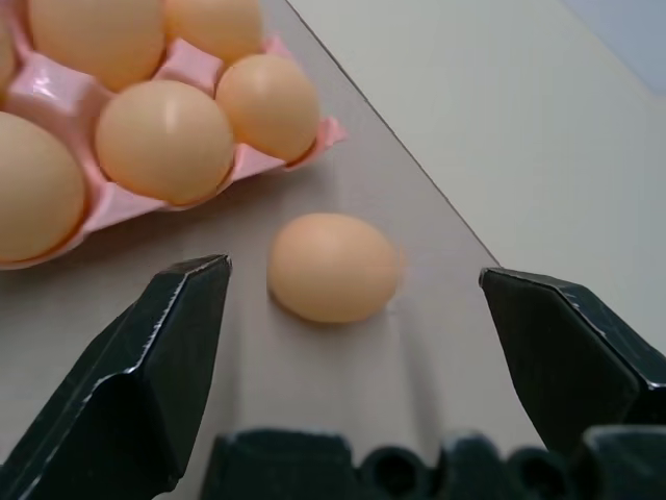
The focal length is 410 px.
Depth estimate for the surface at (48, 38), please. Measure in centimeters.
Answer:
12.4 centimeters.
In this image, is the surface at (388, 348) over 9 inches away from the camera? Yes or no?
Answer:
No.
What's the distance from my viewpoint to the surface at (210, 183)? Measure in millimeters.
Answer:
128 millimeters.
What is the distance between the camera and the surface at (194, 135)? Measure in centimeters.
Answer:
12.0 centimeters.
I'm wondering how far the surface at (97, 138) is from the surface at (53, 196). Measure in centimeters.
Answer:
2.7 centimeters.
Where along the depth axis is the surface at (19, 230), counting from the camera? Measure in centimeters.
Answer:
9.7 centimeters.
